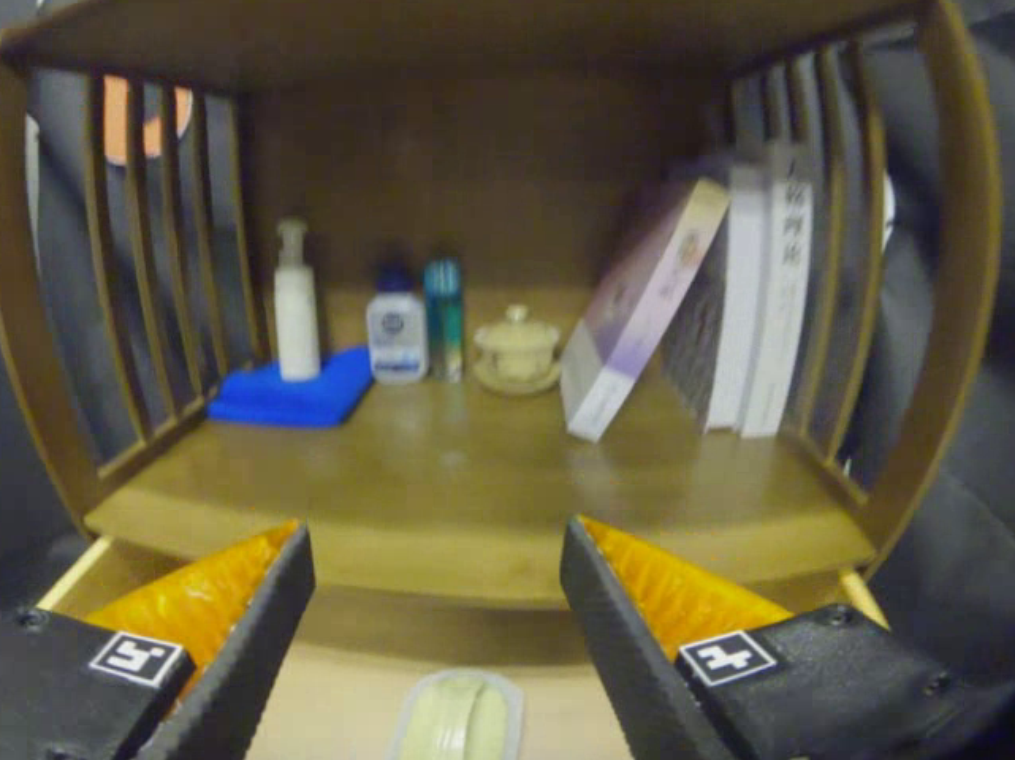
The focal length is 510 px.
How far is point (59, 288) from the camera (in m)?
0.897
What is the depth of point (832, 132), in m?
0.251
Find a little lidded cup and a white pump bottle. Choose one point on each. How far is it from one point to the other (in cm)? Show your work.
Little lidded cup: at (517, 349), depth: about 46.6 cm
White pump bottle: at (295, 304), depth: about 51.9 cm
Offset in the image plane: about 22.9 cm
Depth offset = 51.9 - 46.6 = 5.3 cm
Total distance = sqrt(offset in the image plane^2 + depth offset^2) = sqrt(22.9^2 + 5.3^2) = 23.5 cm
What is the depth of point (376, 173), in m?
0.513
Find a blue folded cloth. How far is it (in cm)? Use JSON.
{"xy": [295, 395], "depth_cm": 45.5}
